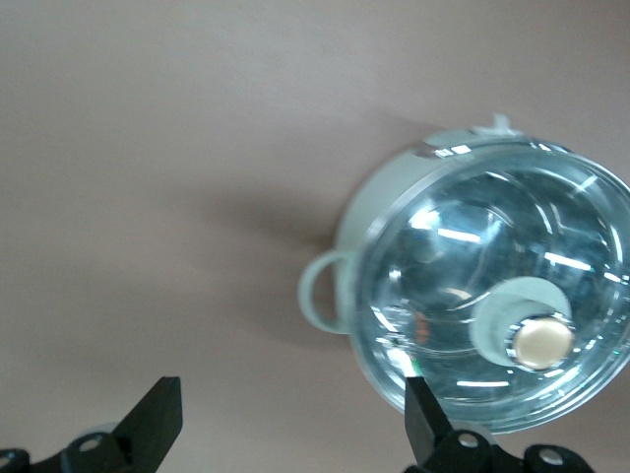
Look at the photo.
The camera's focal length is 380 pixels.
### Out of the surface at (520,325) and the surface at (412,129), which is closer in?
surface at (520,325)

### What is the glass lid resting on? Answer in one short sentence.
The glass lid is on top of a pale pot.

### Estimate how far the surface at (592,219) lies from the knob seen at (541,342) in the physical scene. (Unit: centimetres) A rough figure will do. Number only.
12

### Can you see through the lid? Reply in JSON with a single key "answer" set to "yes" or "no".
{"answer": "yes"}

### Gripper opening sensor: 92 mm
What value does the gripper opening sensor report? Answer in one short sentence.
The gripper opening sensor reports 92 mm.

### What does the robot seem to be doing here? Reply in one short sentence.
The gripper seems to be reaching toward a pot, perhaps to handle its lid.

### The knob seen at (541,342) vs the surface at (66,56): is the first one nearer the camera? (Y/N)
Y

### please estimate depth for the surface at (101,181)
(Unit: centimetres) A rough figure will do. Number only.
39

